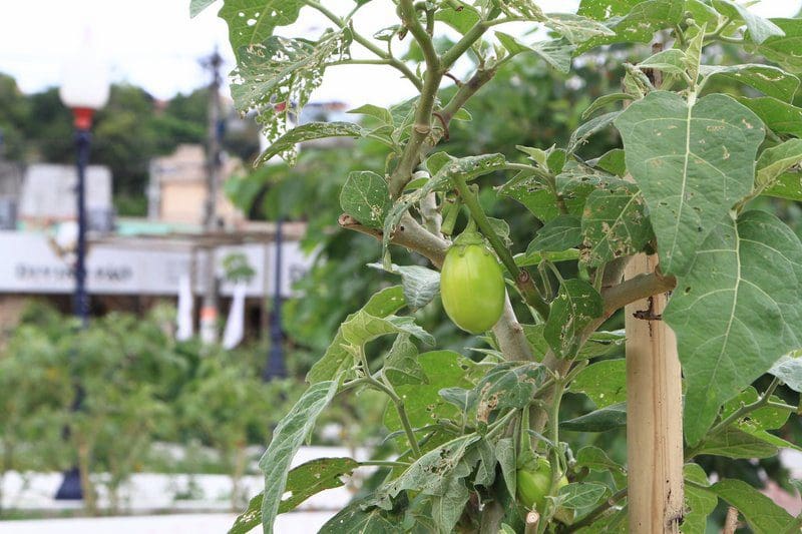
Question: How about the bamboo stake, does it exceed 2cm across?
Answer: Yes.

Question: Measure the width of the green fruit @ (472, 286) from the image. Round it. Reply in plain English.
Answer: Best guess: 4cm.

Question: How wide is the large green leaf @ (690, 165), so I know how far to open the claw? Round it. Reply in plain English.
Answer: Something like 11cm.

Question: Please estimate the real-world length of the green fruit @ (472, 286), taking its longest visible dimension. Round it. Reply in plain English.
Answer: It's 7cm long.

